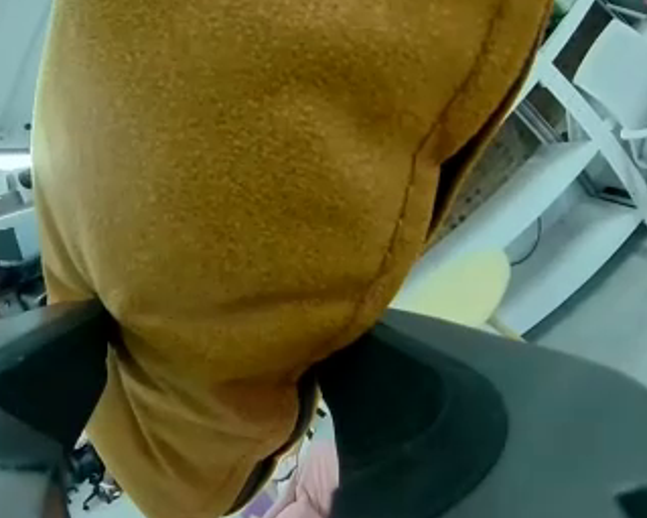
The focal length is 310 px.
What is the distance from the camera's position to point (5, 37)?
2.409 feet

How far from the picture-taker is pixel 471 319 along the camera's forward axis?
3.429 feet

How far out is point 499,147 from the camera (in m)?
2.007

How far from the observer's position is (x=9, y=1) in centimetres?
59.7
